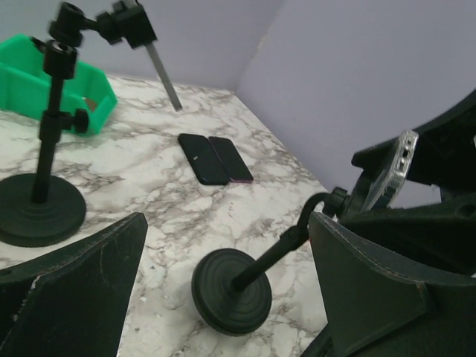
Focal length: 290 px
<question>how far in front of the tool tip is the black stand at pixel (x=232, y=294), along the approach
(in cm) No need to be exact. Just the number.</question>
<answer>5</answer>
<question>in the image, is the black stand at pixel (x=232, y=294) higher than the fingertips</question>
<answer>no</answer>
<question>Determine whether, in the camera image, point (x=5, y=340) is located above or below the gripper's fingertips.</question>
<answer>below</answer>
